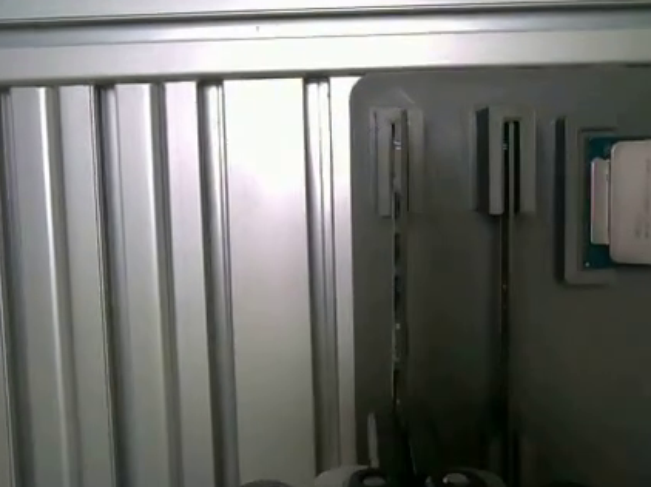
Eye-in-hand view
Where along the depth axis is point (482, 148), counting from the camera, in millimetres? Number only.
199

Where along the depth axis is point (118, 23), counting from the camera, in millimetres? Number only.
226

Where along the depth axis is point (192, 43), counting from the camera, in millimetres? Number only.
223

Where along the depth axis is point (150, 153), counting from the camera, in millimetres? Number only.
231

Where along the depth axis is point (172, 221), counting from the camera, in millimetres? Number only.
234

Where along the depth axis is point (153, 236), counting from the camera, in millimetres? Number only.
235

